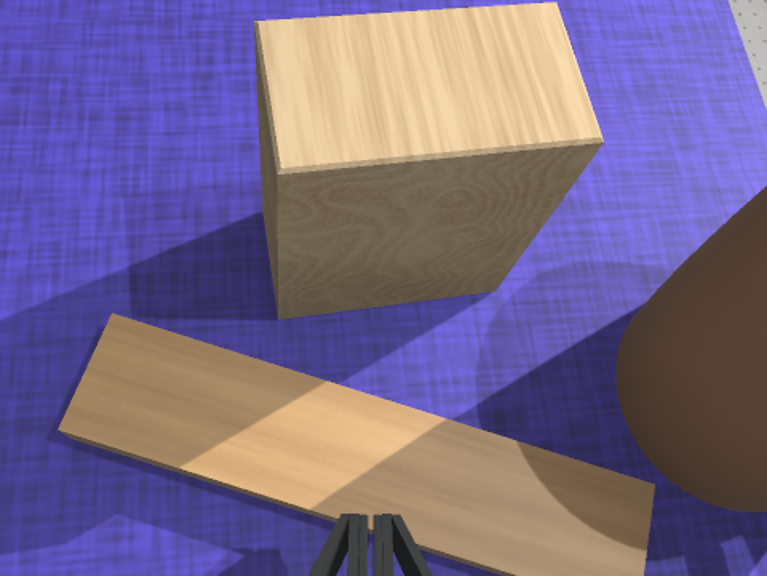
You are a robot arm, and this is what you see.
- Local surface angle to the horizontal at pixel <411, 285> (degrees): 90°
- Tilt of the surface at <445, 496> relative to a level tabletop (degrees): 0°
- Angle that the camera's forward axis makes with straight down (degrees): 23°
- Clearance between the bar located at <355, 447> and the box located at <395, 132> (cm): 1.5 centimetres
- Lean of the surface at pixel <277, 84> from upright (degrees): 89°
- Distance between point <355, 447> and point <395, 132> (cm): 8.3 centimetres
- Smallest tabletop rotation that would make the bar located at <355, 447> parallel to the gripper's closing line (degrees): 16°
